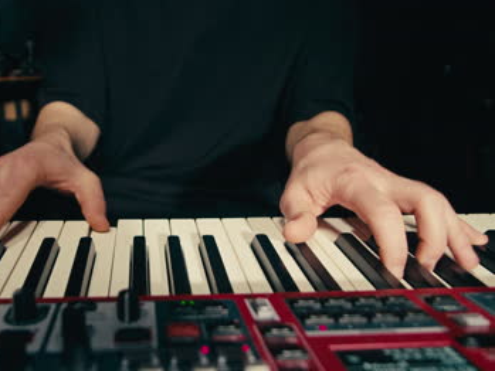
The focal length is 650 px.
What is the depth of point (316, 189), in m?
0.54
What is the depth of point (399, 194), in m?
0.49
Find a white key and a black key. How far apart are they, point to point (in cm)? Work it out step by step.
White key: pixel (368, 235), depth: about 50.5 cm
Black key: pixel (412, 271), depth: about 44.2 cm
Gap across the image: about 2.2 cm
Depth gap = 50.5 - 44.2 = 6.3 cm
Straight-line distance = sqrt(gap across the image^2 + depth gap^2) = sqrt(2.2^2 + 6.3^2) = 6.7 cm
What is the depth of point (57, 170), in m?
0.56
